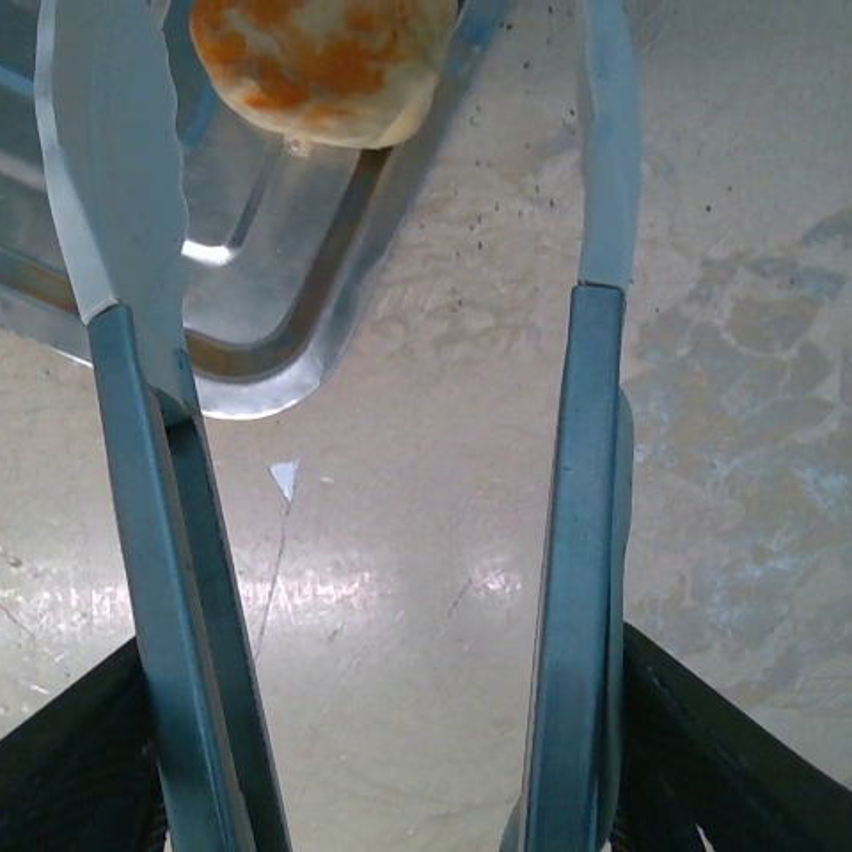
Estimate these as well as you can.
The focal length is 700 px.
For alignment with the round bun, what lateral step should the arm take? Left: 0.014 metres.
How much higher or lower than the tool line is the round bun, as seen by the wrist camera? Up: 0.073 metres.
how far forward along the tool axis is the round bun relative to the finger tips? 0.105 metres.
